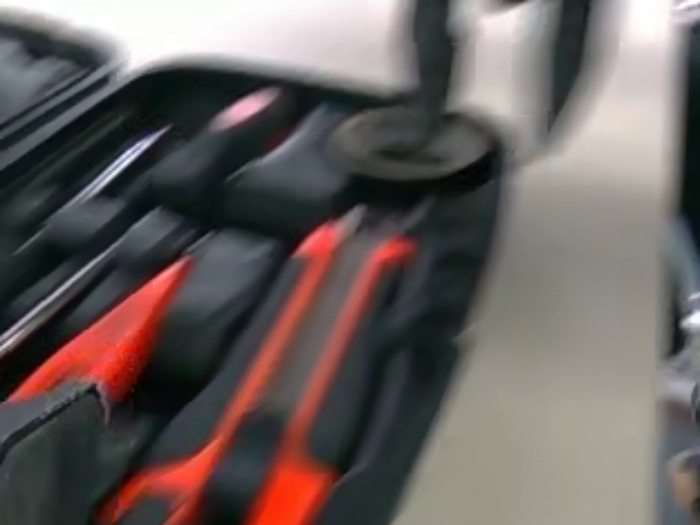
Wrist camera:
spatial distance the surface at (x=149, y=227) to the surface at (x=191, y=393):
2.5 in
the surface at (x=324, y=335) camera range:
8.4 in
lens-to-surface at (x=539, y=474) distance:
8.3 in
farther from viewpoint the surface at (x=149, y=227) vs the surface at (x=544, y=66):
The surface at (x=544, y=66)
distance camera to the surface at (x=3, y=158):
10.5 in
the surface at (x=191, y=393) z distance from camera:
8.2 in
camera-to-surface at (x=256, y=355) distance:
8.2 in
